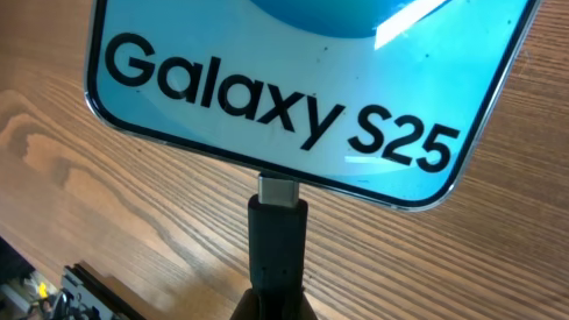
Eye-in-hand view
I'd like the distance from the camera to the charger connector. Report lengths in m. Answer: 0.082 metres from the camera.
